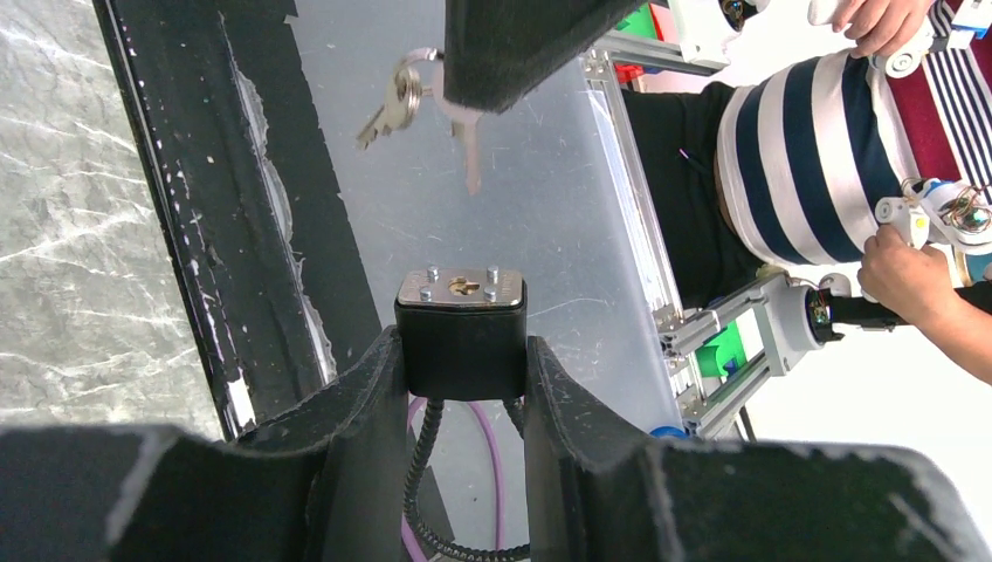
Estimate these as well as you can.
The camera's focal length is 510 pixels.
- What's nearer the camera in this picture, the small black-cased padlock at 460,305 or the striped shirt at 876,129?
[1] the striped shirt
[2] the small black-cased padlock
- 2
